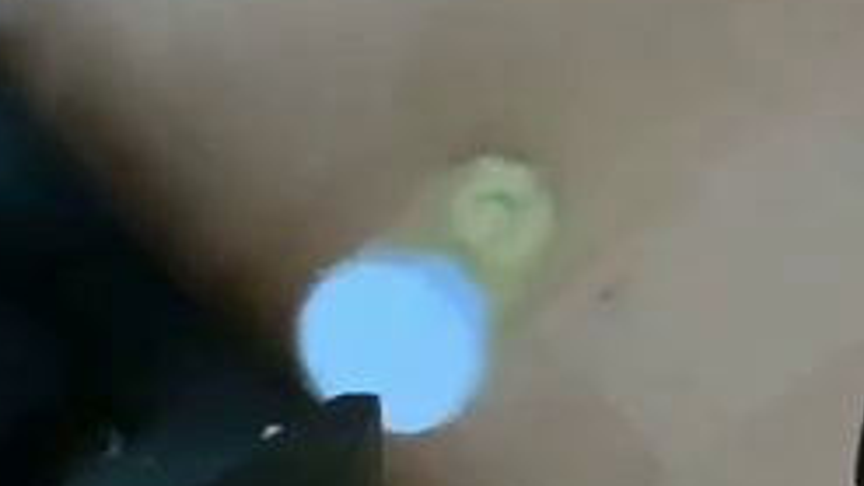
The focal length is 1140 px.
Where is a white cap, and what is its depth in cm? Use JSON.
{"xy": [390, 330], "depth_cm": 16.0}
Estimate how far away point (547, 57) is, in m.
0.20
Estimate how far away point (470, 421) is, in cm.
23.9
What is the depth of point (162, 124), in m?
0.23
